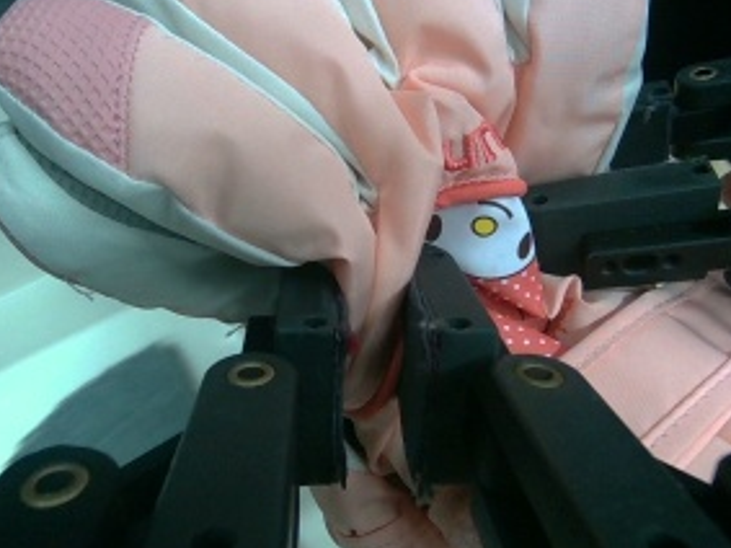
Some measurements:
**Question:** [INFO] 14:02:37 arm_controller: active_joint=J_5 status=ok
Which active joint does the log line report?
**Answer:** J_5

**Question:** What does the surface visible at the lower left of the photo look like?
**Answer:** It is a smooth, pale, slightly greenish-white surface with a shadow on it.

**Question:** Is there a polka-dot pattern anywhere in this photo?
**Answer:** Yes, there is a red patch with white dots below the cartoon face.

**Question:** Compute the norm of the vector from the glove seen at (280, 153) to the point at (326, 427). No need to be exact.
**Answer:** 0.04m

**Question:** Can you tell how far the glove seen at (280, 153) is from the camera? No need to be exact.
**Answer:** 0.08m

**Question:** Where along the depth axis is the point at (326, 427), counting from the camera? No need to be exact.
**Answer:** 0.08m

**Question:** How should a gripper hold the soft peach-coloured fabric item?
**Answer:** Pinch a fold gently but firmly

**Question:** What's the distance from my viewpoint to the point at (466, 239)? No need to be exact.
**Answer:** 0.09m

